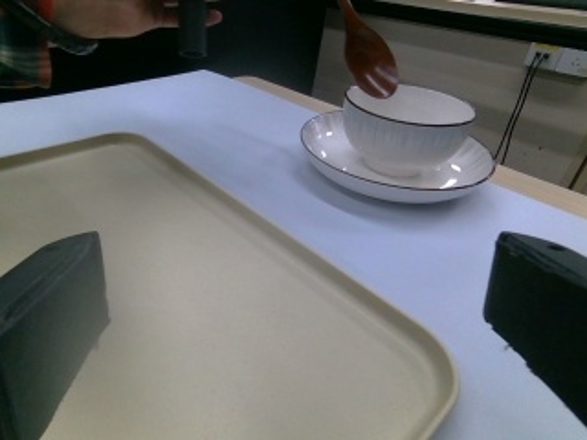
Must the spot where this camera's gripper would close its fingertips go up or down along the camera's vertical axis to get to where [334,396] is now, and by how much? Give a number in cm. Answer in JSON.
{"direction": "down", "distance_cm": 7.7}

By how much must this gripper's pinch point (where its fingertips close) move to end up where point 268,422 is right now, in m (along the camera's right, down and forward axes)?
(-0.011, 0.084, 0.068)

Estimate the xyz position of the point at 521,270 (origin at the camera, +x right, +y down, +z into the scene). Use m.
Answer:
(0.045, 0.010, 0.082)

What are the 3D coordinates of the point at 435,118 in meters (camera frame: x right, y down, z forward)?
(0.137, -0.099, 0.400)

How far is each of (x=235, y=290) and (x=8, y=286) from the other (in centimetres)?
18.8

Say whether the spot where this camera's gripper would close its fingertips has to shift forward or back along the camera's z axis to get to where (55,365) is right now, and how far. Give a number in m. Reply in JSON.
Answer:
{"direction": "back", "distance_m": 0.047}

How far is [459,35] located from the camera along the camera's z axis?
135.7 centimetres

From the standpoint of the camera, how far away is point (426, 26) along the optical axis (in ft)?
4.55

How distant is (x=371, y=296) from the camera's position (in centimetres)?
24.2

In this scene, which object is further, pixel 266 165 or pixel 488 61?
pixel 488 61

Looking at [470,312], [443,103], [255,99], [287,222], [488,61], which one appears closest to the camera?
[470,312]

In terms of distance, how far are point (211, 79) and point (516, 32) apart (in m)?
0.89

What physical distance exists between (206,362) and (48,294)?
0.500 ft

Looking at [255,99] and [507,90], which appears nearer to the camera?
[255,99]

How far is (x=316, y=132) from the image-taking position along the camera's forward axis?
0.42m

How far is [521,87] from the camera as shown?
52.20 inches

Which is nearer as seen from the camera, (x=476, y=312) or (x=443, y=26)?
(x=476, y=312)

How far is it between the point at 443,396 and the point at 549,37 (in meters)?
1.17

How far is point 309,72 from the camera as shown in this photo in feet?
5.00

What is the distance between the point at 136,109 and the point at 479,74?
1245 mm

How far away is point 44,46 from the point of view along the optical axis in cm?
30.1

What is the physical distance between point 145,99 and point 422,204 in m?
0.39

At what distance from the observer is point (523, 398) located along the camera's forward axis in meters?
0.21

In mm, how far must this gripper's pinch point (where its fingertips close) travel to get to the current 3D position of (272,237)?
176

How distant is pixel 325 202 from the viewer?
0.35 m

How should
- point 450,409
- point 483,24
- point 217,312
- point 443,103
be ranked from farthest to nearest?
point 483,24, point 443,103, point 217,312, point 450,409

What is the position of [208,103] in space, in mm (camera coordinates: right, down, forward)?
(-118, -160, 538)
